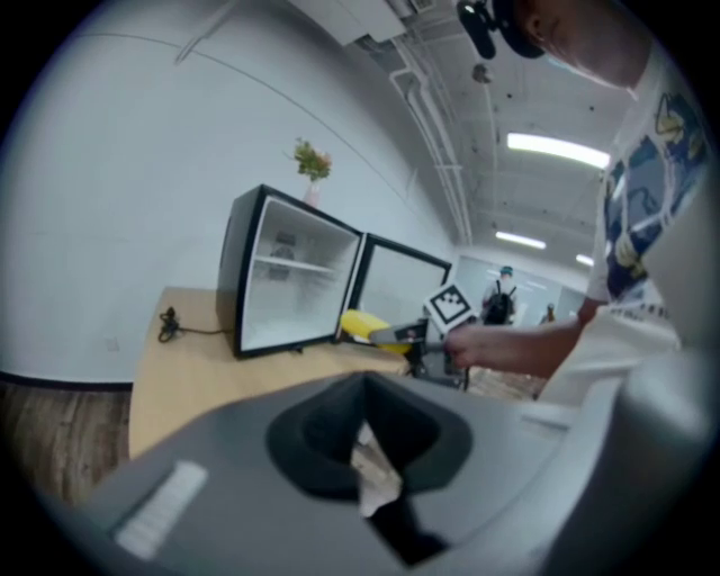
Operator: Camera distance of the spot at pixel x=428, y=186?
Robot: Depth: 269 cm.
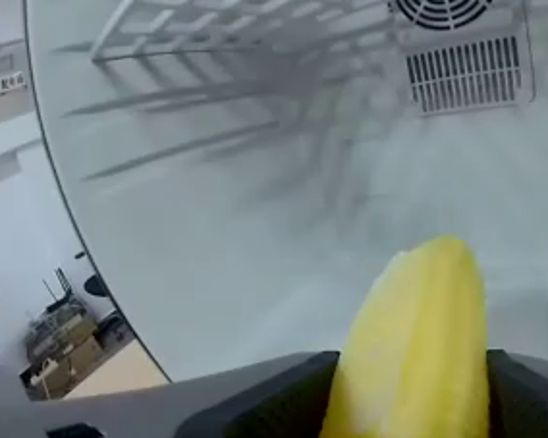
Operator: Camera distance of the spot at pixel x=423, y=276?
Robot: Depth: 9 cm.
